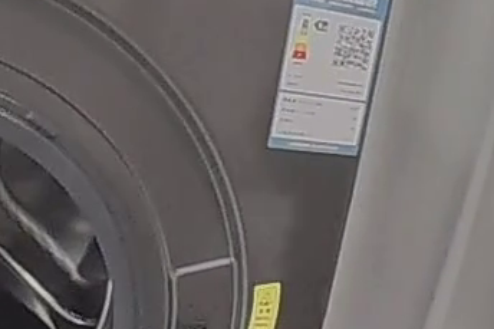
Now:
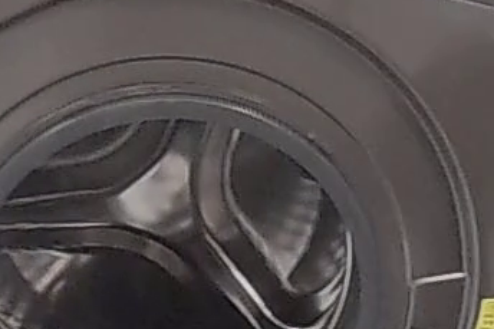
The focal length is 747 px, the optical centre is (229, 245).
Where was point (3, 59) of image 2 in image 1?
out of view
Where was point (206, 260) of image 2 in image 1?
out of view
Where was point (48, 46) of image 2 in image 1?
out of view
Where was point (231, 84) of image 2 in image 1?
out of view
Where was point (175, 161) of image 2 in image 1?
out of view
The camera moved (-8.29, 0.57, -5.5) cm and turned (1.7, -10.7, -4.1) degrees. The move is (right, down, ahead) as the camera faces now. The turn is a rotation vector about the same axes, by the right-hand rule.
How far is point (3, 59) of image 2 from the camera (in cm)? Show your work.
Same point in image 1: out of view, so can't triangulate
Depth by eye ≈ 45.6 cm
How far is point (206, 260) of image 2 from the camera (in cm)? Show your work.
Same point in image 1: out of view, so can't triangulate
Depth by eye ≈ 82.5 cm
